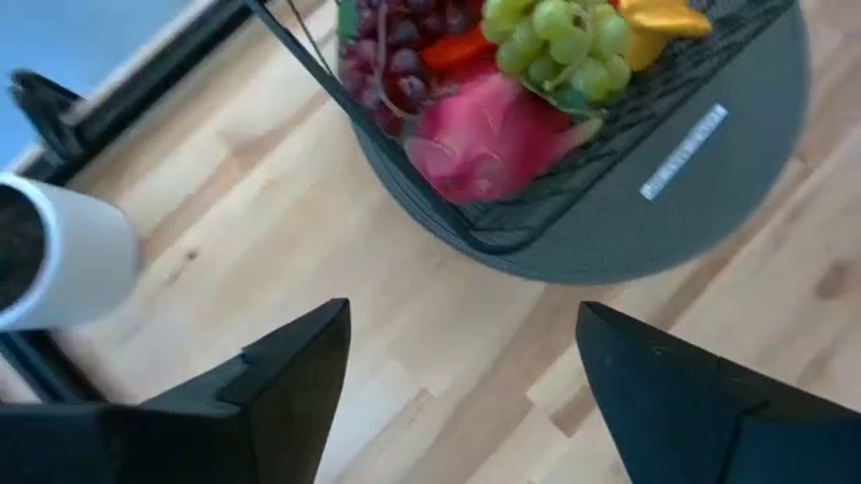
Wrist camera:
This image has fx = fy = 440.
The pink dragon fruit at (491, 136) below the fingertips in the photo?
No.
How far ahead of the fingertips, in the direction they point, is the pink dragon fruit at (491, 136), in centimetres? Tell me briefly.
16.1 cm forward.
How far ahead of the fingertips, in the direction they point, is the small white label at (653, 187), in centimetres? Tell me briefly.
23.6 cm forward.
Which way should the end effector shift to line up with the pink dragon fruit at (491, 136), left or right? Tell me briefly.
For the pink dragon fruit at (491, 136), it's right.
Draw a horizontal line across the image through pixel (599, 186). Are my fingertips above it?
No.
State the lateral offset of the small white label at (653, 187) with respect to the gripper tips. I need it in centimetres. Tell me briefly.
Around 15.9 cm to the right.
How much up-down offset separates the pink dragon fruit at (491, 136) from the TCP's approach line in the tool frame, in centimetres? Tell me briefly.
It's 2.9 cm up.
